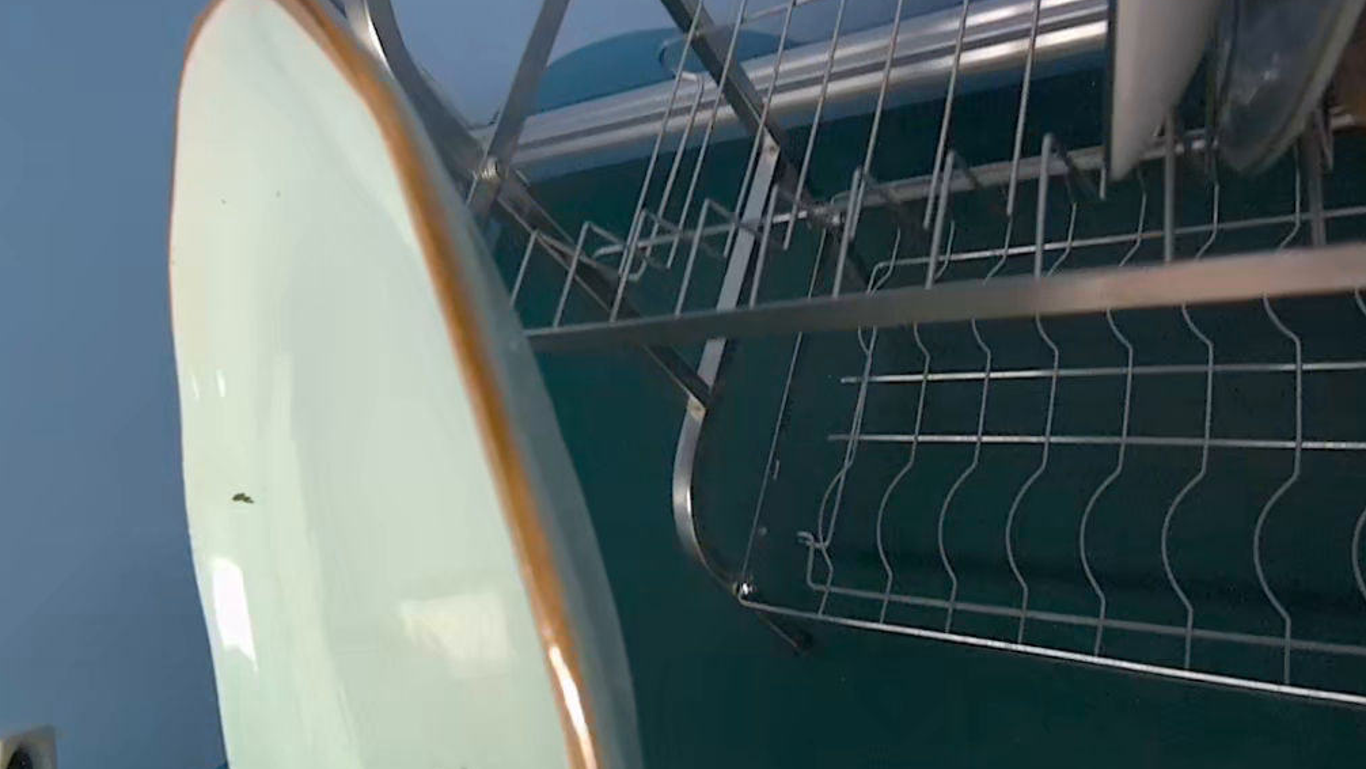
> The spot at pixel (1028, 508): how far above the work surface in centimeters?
~0.0 centimetres
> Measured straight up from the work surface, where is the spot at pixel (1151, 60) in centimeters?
~33.8 centimetres
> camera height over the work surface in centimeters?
~49.3 centimetres
